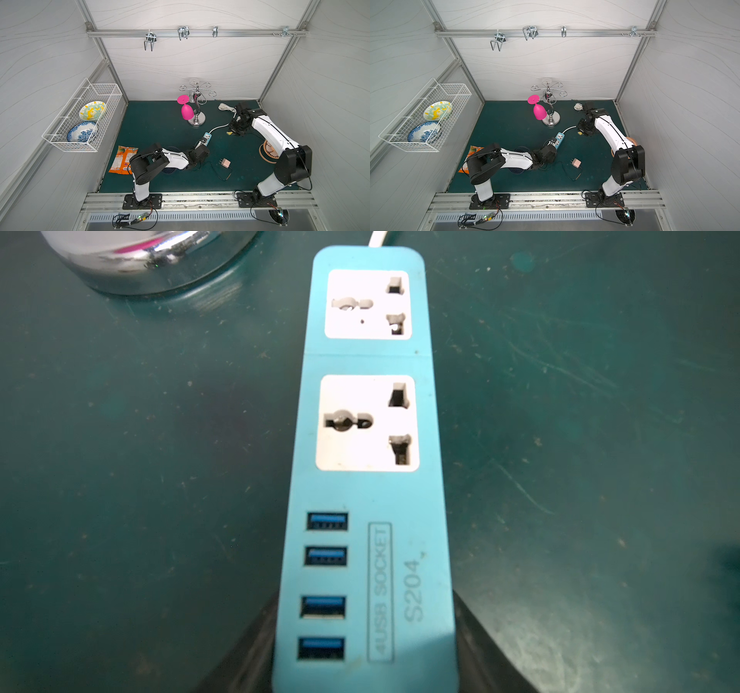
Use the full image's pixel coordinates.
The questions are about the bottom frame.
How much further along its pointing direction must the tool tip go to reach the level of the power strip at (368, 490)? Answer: ~0.5 centimeters.
